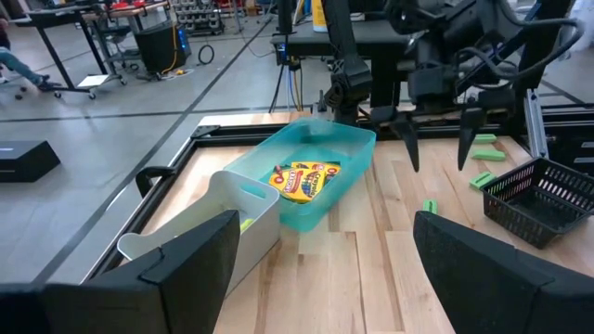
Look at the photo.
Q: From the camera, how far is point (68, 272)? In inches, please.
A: Around 57.5in.
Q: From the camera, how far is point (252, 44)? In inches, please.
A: Around 190.4in.
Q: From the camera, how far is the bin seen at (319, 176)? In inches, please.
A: Around 21.3in.
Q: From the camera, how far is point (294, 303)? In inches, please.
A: Around 14.7in.
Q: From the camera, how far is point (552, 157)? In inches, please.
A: Around 25.9in.
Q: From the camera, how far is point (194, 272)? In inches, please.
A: Around 2.8in.
